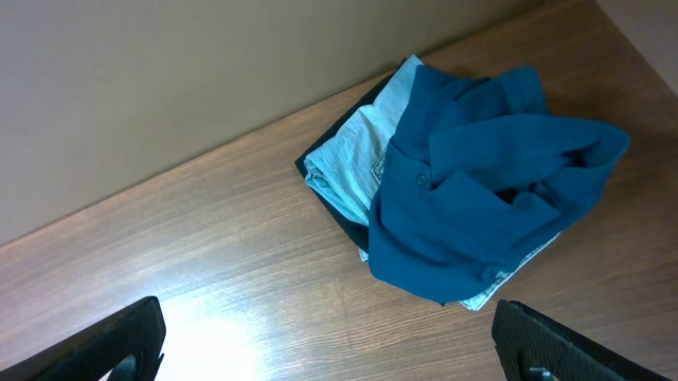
sideways move needed to align with the blue fabric at (498, 168)? Use mm. Just the number. Positive means right. -> 152
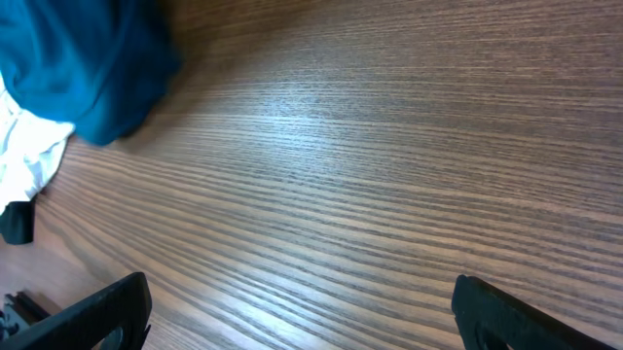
sideways move needed to align with the blue cloth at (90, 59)? Use mm. Just the number. Count right as positive. -> -181
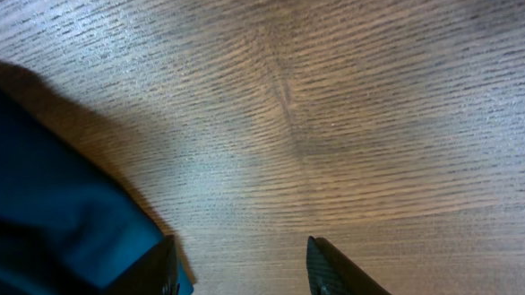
sideways move needed to align with the blue fabric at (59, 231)? Use mm. Just the number. Use signs: + is right. -> -113
